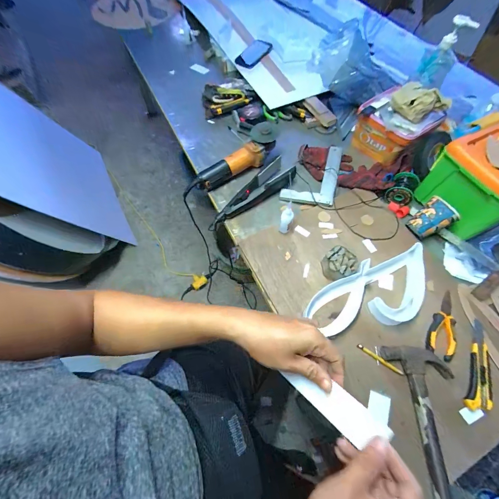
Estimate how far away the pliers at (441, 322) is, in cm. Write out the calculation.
Edges: (447, 291), (447, 361)
Real span parallel to the image plane ≈ 15.4 cm
Span in the image = 361 - 291 = 70 px
Focal length ≈ 250 px
Depth = focal length * real span / span in the image = 250 * 15.4 / 70 = 55.0 cm
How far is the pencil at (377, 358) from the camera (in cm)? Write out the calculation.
Edges: (357, 344), (402, 375)
Real span parallel to the image plane ≈ 11.3 cm
Span in the image = sqrt((402 - 357)^2 + (375 - 344)^2) = 55 px
Depth = focal length * real span / span in the image = 250 * 11.3 / 55 = 51.4 cm
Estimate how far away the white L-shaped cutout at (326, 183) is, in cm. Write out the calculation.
Edges: (332, 146), (322, 206)
Real span parallel to the image plane ≈ 18.4 cm
Span in the image = sqrt((332 - 322)^2 + (206 - 146)^2) = 61 px
Depth = focal length * real span / span in the image = 250 * 18.4 / 61 = 75.4 cm
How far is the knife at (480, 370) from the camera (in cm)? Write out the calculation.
Edges: (476, 318), (475, 411)
Real span parallel to the image plane ≈ 18.6 cm
Span in the image = sqrt((476 - 475)^2 + (411 - 318)^2) = 93 px
Depth = focal length * real span / span in the image = 250 * 18.6 / 93 = 50.0 cm
